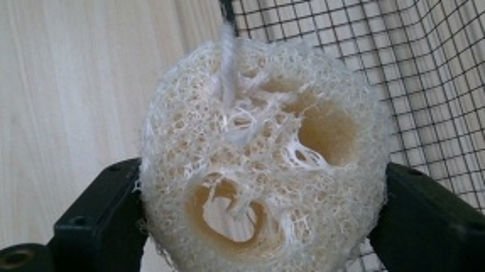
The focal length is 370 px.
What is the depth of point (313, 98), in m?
0.070
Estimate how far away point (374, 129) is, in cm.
7.2
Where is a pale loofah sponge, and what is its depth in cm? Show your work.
Location: (266, 154)
Edges: (142, 159), (384, 181)
Span in pixels = √((384 - 142)² + (181 - 159)²) = 243 px
Physical span ≈ 4.9 cm
Depth = focal length × physical span / span in pixels = 370 × 4.9 / 243 = 7.5 cm
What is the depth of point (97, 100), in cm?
28.1
